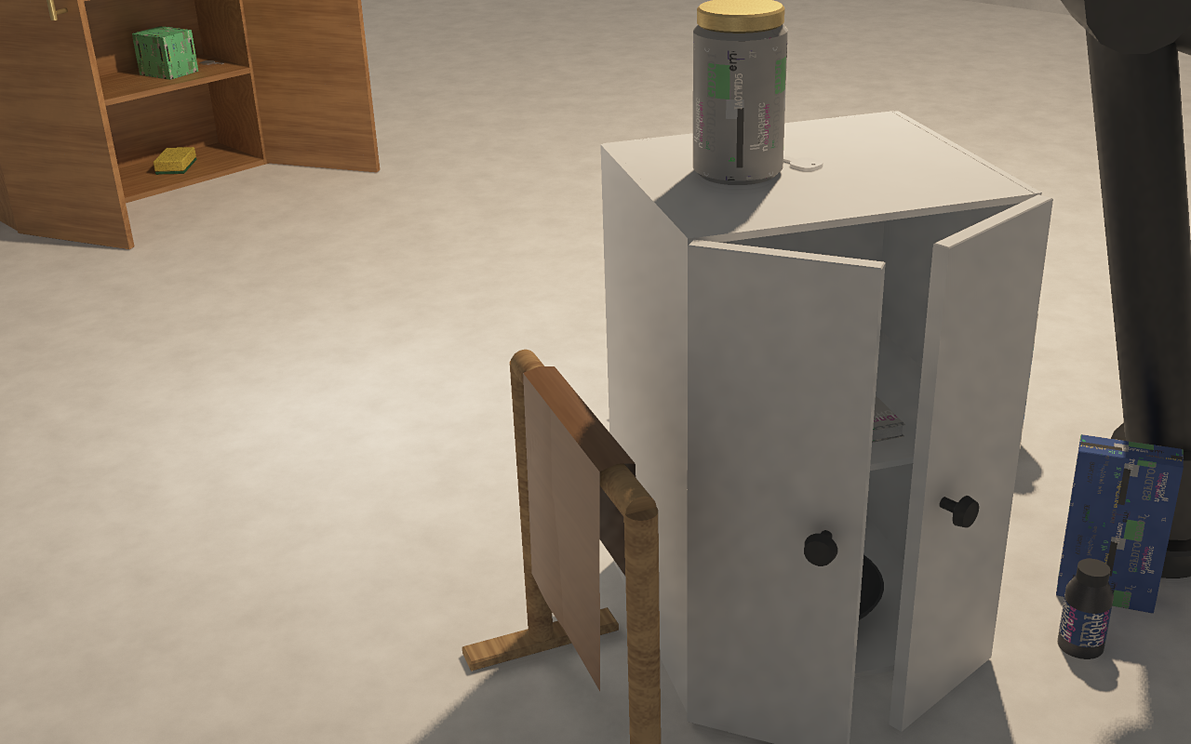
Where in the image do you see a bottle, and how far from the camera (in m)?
(1086, 611), 1.267 m

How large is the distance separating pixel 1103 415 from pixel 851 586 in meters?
0.792

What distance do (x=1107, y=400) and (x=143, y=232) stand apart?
1715 millimetres

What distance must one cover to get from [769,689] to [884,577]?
0.964 ft

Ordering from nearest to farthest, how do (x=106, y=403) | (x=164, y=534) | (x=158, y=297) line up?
(x=164, y=534)
(x=106, y=403)
(x=158, y=297)

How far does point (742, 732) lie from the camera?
1.206m

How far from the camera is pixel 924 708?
1.223 meters

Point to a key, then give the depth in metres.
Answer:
(804,164), 1.163 metres

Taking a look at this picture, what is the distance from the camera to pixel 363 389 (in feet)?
6.090

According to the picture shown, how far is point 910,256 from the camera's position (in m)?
1.317

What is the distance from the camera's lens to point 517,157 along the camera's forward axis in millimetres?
2786

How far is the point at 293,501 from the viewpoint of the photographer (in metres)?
1.597

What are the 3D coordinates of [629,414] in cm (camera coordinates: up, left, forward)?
(-4.2, -3.4, 129.0)

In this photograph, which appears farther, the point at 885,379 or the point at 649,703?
the point at 885,379

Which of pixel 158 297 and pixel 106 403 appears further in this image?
pixel 158 297

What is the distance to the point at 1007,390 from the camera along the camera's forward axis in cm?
113.0

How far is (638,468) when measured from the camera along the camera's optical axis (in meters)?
1.285

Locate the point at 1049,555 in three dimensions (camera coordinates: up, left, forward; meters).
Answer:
(-0.204, -0.504, 1.448)

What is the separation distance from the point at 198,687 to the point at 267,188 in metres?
1.551
